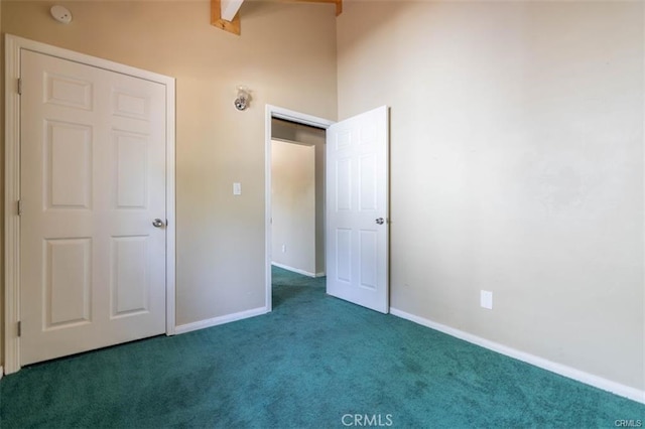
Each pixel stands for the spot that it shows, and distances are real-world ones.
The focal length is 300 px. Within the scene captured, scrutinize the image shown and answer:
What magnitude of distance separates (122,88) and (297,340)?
7.36 feet

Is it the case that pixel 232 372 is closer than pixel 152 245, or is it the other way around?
pixel 232 372

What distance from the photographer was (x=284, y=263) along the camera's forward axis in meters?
5.03

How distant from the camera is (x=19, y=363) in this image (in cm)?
182

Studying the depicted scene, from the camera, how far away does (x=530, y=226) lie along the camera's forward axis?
1942 mm

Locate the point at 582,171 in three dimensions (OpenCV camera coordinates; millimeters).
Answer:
(1500, -248, 1729)

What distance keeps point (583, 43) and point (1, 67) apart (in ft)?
11.1

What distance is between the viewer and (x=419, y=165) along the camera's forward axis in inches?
103

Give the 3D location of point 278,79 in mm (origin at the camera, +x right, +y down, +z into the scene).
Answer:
(-436, -1348, 2975)

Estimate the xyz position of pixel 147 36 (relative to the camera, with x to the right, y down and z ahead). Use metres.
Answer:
(-1.32, -1.34, 2.26)

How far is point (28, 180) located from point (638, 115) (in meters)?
3.47

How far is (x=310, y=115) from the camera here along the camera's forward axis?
320 centimetres

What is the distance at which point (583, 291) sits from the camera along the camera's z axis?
1737 millimetres

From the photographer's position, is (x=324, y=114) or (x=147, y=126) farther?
(x=324, y=114)

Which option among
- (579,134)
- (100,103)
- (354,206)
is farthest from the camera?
(354,206)

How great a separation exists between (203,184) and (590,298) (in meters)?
2.76

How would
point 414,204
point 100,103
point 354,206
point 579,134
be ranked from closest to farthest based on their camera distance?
1. point 579,134
2. point 100,103
3. point 414,204
4. point 354,206

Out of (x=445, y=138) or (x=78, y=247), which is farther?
(x=445, y=138)

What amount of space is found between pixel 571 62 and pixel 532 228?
1001 millimetres

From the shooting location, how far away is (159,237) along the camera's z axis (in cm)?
231

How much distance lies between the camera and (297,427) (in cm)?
135

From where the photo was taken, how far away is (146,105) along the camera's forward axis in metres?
2.25

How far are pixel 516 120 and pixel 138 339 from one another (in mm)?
3106
